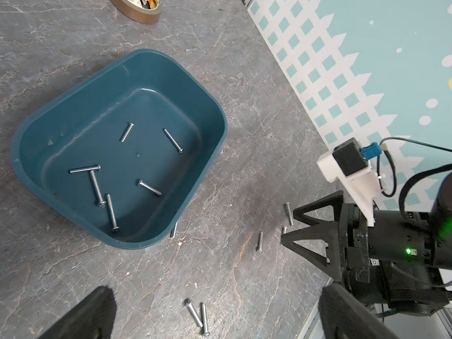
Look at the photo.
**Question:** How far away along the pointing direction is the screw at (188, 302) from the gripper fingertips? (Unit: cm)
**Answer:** around 11.4 centimetres

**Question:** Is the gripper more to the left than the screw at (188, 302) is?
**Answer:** no

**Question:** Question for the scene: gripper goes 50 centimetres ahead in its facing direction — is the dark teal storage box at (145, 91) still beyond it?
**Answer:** no

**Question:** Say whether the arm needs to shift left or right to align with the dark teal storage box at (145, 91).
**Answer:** left

